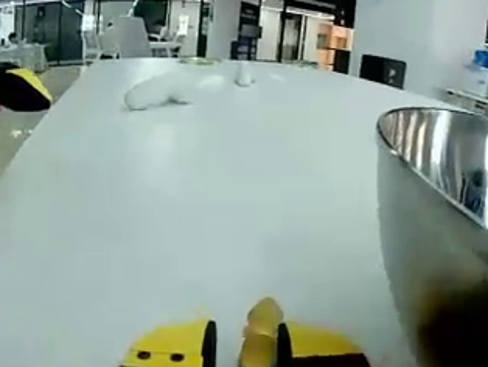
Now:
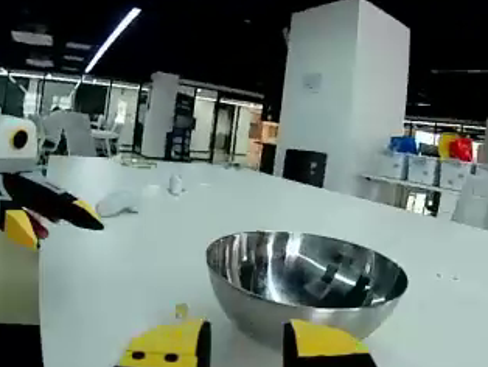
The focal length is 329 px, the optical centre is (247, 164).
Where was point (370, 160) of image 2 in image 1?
[453, 74]
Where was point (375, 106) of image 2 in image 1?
[457, 15]
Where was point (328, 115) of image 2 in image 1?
[408, 22]
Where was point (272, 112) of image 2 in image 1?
[345, 17]
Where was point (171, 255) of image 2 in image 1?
[239, 162]
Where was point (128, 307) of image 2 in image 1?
[123, 293]
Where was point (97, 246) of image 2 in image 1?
[109, 150]
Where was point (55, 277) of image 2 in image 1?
[4, 212]
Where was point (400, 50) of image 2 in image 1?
out of view
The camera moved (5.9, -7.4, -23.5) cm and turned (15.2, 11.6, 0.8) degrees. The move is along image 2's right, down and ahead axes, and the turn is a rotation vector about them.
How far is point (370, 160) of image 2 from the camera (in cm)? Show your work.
Same point in image 1: (453, 74)
Lens distortion: too large to triangulate
Estimated depth: about 322.8 cm
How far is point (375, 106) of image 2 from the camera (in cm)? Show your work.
Same point in image 1: (457, 15)
Lens distortion: too large to triangulate
Estimated depth: about 321.4 cm
